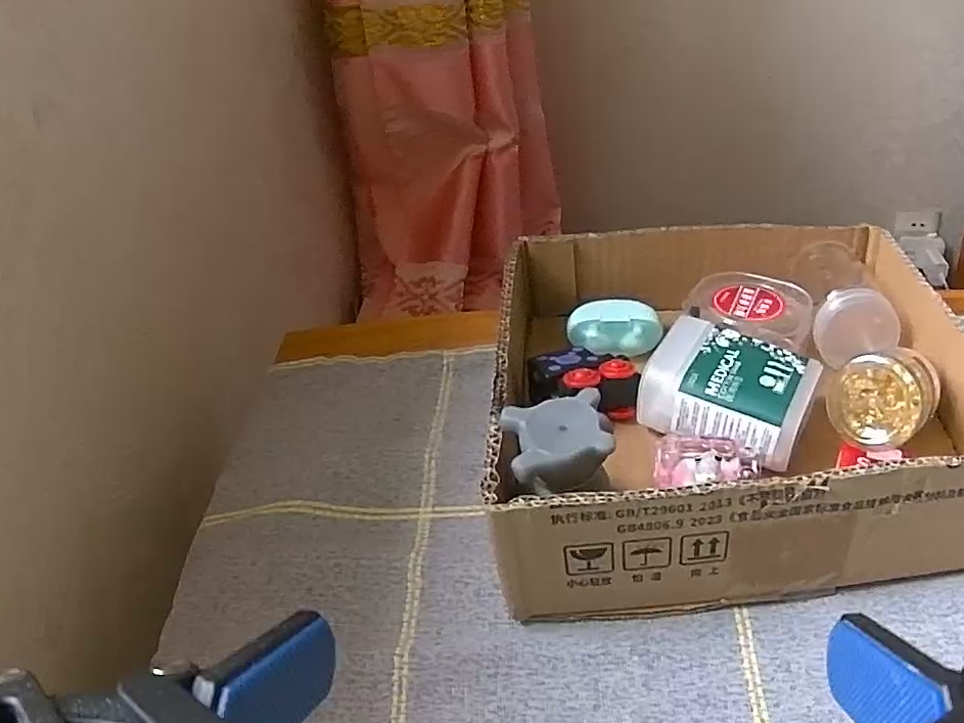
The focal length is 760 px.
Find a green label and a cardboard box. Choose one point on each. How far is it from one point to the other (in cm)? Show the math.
Green label: at (740, 373), depth ≈ 38.0 cm
Cardboard box: at (638, 548), depth ≈ 31.3 cm
Offset across the image ≈ 9.7 cm
Depth offset = 38.0 − 31.3 = 6.7 cm
Straight-line distance = √(offset across the image² + depth offset²) = √(9.7² + 6.7²) = 11.8 cm
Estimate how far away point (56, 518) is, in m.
0.344
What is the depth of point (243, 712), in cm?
10.0
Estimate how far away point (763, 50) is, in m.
1.024
